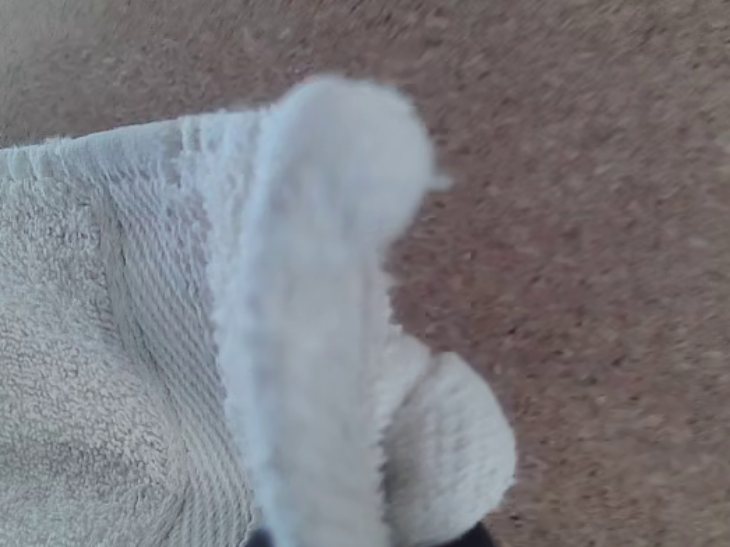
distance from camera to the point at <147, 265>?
130 millimeters
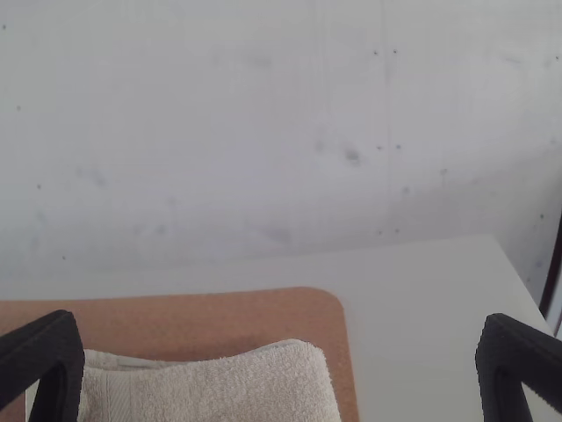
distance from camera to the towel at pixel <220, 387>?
339 millimeters
